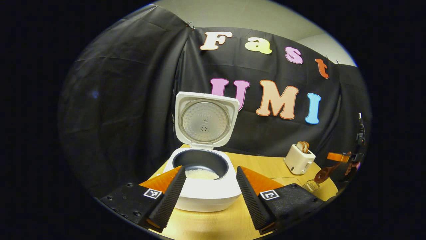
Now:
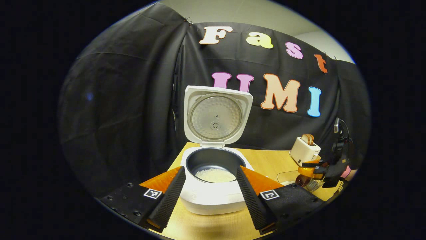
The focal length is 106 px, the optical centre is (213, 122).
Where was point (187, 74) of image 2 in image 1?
[186, 79]
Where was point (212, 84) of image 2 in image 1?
[210, 90]
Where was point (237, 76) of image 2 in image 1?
[234, 82]
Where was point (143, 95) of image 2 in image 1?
[144, 97]
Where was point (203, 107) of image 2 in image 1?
[193, 111]
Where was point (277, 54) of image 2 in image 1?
[276, 59]
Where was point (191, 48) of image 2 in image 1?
[191, 54]
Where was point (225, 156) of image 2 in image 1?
[212, 158]
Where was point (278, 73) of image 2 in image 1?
[275, 79]
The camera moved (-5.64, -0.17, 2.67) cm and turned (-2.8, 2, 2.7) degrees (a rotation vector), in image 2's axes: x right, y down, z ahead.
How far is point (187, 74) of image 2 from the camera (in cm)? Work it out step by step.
In image 1: (186, 79)
Lens distortion: too large to triangulate
Estimated depth ≈ 68.5 cm
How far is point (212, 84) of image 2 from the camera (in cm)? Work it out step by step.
In image 1: (210, 90)
Lens distortion: too large to triangulate
Estimated depth ≈ 73.0 cm
